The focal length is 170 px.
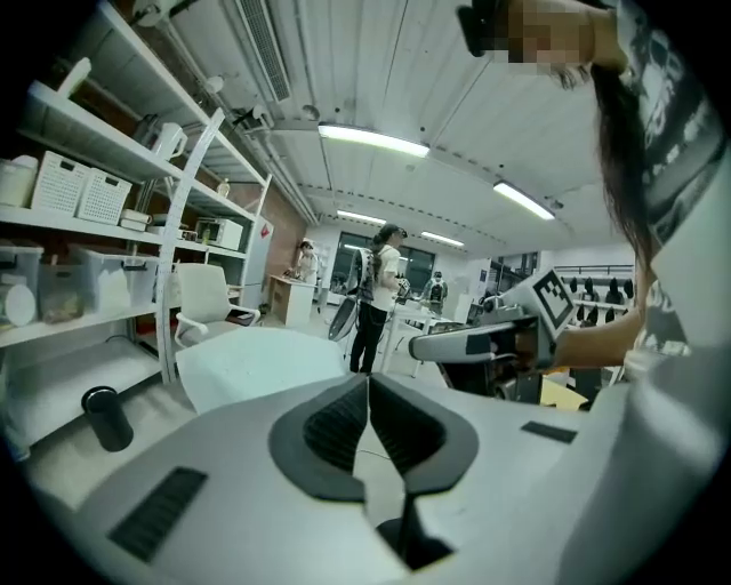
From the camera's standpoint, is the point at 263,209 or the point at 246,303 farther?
the point at 263,209

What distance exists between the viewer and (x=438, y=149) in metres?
1.76

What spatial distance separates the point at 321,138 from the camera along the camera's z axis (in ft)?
6.44

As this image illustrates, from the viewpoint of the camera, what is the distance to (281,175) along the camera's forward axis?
2433mm

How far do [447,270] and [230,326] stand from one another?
5.57m

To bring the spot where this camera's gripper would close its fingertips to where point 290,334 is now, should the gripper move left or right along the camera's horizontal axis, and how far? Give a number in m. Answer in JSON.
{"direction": "left", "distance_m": 0.375}

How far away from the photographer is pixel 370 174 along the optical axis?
8.935 ft

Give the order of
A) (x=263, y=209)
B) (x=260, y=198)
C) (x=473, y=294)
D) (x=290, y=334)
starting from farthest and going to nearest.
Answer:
(x=473, y=294)
(x=263, y=209)
(x=260, y=198)
(x=290, y=334)

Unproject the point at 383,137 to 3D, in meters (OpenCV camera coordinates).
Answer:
(0.181, -1.556, 1.415)

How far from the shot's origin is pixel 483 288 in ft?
17.52

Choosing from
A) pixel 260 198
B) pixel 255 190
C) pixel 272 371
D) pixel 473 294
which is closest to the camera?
pixel 272 371

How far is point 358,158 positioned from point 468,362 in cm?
307.5

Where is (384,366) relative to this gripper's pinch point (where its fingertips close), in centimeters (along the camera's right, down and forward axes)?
(18.1, 70.2, 152.6)

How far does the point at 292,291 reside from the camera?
8.937ft

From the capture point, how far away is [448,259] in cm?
519.0

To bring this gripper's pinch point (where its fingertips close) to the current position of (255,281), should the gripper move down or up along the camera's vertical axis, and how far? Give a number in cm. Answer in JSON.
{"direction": "up", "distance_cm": 16.9}

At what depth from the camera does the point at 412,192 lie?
118.54 inches

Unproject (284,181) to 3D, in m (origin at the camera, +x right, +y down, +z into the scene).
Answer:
(-1.426, -1.947, 2.609)

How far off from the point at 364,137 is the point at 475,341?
2.11 metres

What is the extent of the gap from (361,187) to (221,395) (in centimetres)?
379.2

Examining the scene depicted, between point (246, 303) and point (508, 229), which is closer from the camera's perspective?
point (246, 303)

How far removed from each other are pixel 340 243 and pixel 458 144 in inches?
146.16

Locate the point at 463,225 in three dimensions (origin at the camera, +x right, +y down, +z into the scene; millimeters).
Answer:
(2397, -1597, 3773)

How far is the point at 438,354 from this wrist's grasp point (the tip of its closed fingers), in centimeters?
7.6

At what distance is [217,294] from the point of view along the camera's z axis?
111.6 cm

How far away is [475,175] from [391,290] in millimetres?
1998

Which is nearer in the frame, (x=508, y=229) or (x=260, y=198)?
(x=260, y=198)
